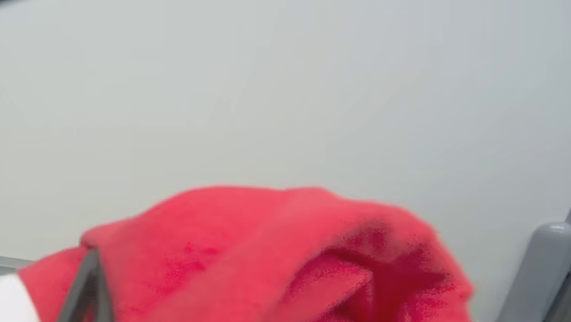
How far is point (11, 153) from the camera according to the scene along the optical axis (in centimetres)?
67.1

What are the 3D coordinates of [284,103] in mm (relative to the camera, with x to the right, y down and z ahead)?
(-5, -64, 633)

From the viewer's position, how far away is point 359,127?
25.33 inches

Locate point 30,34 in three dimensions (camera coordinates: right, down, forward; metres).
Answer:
(-0.299, -0.157, 0.599)

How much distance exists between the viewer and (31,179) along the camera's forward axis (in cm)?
69.0

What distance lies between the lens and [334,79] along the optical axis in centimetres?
62.0

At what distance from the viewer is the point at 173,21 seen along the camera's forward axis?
593 millimetres

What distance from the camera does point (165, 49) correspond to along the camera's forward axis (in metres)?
0.605

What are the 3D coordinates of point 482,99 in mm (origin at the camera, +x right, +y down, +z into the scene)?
(192, -59, 627)

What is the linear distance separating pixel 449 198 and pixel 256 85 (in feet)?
0.850

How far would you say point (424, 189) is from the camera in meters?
0.676

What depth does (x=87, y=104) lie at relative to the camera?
63.6 cm

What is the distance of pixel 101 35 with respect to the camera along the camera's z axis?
599 millimetres
